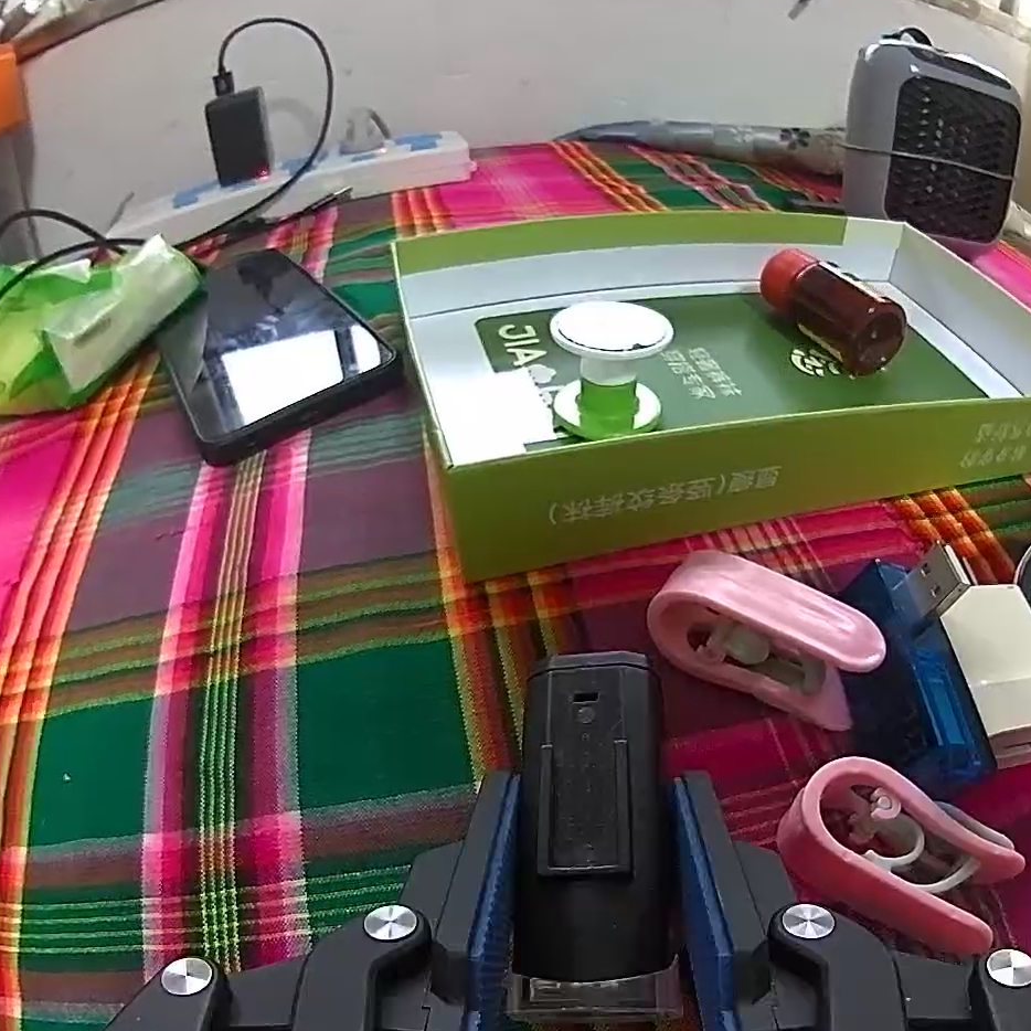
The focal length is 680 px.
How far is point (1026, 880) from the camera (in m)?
0.12
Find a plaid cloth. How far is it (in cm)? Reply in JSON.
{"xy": [173, 747], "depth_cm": 13.2}
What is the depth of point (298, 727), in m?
0.14
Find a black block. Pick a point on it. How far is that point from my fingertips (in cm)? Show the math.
Where the fingertips would meet: pixel (588, 794), depth ≈ 13.1 cm
Black block: pixel (587, 809), depth ≈ 10.5 cm
Ahead = object depth - fingertip depth = 10.5 - 13.1 = -2.6 cm
Right of the fingertips ≈ 0.0 cm
Down from the fingertips ≈ -0.4 cm
Distance = √(ahead² + right² + down²) = √((-2.6)² + 0.0² + (-0.4)²) = 2.6 cm
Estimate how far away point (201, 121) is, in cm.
37.6
